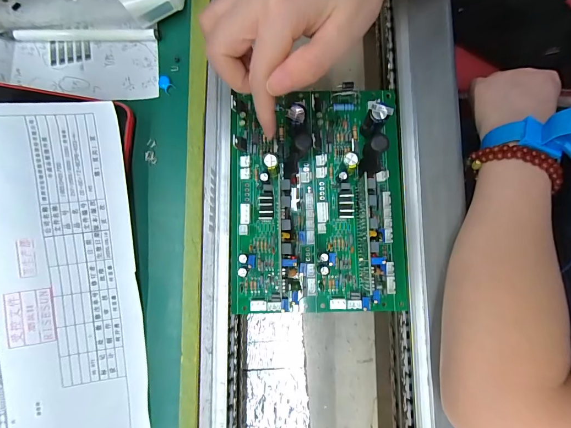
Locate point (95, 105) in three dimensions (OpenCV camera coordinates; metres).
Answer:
(-0.134, -0.076, 0.226)

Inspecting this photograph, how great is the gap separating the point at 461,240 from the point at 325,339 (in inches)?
7.23

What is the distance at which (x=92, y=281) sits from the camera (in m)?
0.224

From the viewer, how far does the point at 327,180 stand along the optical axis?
0.248m

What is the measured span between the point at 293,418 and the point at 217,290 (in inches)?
7.16

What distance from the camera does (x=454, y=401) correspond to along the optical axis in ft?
0.607

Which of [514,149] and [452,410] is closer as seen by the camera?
[452,410]

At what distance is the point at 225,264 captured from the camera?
0.237 metres

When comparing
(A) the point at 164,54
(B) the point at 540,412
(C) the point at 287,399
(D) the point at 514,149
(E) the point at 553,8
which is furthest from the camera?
(E) the point at 553,8

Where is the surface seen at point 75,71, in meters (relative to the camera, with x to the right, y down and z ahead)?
(-0.168, -0.114, 0.258)

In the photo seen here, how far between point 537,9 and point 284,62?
57.0 centimetres

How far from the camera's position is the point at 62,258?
0.727 ft

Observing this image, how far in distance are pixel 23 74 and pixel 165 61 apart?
116 mm

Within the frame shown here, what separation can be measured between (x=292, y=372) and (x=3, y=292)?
0.249 m

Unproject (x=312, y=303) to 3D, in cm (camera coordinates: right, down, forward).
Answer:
(2.1, 6.9, 23.4)

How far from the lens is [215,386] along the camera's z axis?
0.221 metres

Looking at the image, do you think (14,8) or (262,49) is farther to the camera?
(14,8)

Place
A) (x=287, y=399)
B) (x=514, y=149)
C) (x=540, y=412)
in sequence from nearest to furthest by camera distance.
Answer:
(x=540, y=412)
(x=514, y=149)
(x=287, y=399)

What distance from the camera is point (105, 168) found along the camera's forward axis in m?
0.228

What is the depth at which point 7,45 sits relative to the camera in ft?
0.860

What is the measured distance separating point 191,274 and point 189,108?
0.126 metres

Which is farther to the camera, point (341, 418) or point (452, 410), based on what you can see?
point (341, 418)

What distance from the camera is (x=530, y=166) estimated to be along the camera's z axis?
21.4 cm
